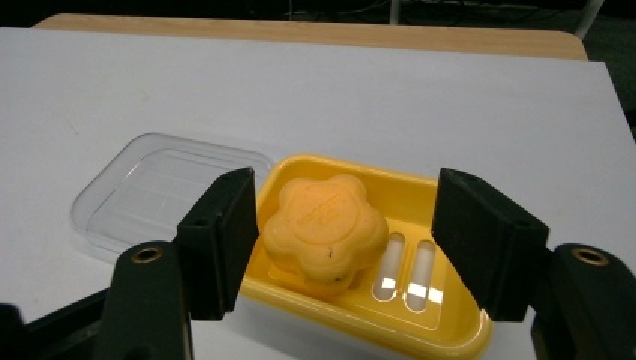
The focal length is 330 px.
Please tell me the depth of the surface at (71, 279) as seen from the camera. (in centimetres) ~20.9 centimetres
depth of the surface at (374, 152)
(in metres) ~0.250 metres
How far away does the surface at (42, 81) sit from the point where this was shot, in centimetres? ~38.2 centimetres
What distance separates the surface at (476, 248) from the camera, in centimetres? ~8.0 centimetres
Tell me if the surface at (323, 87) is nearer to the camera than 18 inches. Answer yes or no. yes
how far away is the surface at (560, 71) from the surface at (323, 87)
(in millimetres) ~212 millimetres
